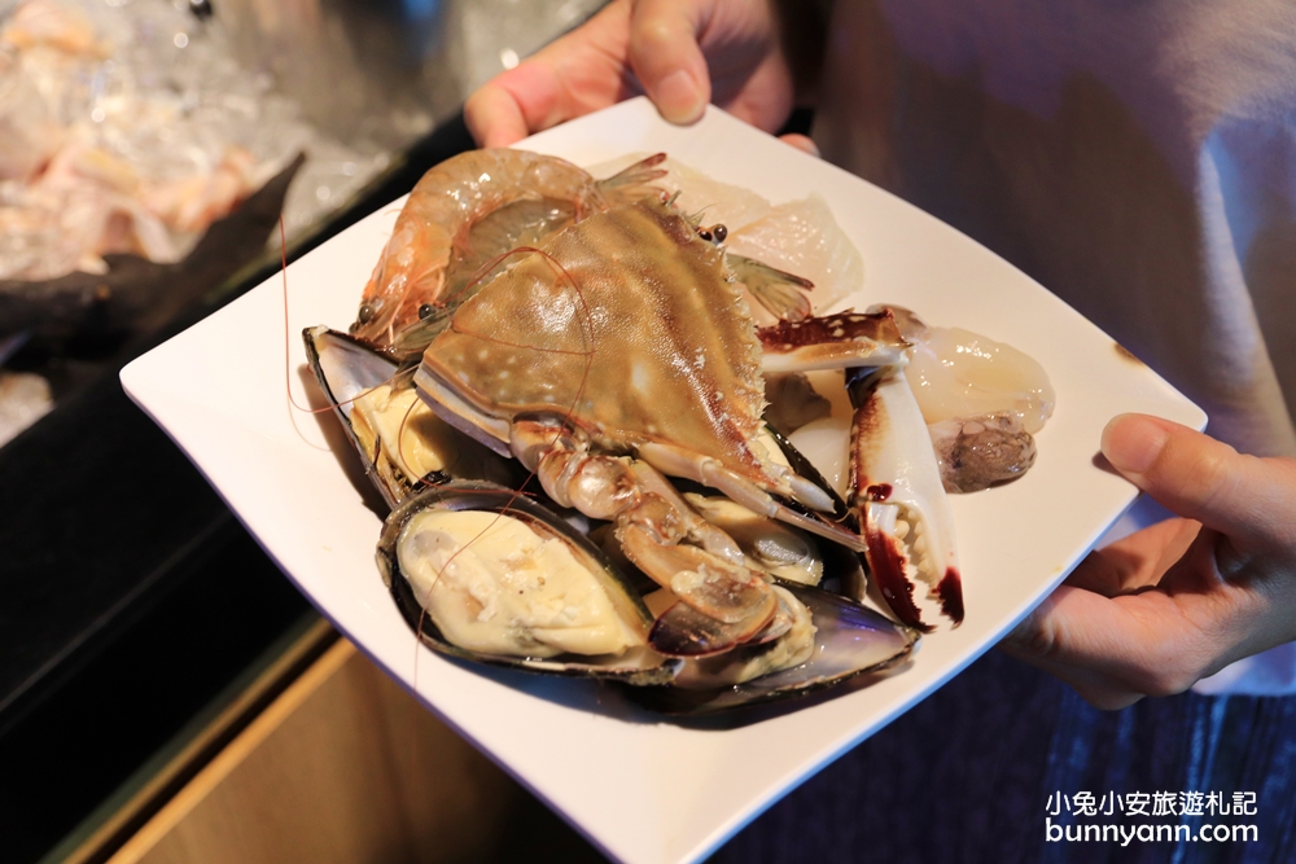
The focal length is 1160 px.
the mussel shell @ (554, 525) distance from viewpoint - 31 centimeters
the mussel shell @ (554, 525) distance from the crab claw @ (901, 503) - 10 centimeters
measured depth of the crab shell @ (617, 354) - 33 centimeters
depth of the crab claw @ (901, 503) - 33 centimeters
farther from viewpoint the spot at (927, 281) vs the spot at (421, 662) - the spot at (927, 281)
